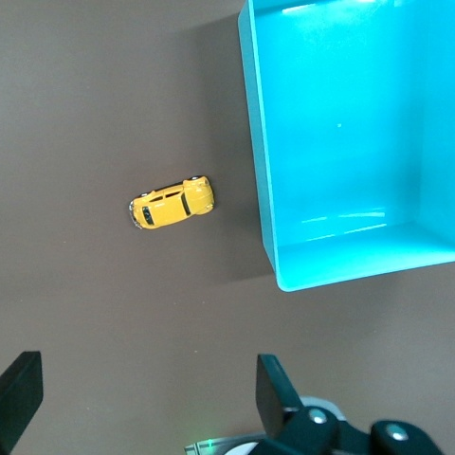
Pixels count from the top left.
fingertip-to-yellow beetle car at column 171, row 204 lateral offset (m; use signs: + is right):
0.007
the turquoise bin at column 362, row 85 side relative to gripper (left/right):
right
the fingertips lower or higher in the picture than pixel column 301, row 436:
higher
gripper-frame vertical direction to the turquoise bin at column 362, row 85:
up
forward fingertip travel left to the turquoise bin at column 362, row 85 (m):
0.304
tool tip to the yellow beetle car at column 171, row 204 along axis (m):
0.299
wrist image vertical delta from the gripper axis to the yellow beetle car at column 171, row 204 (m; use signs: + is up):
0.056
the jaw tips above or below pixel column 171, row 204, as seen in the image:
below
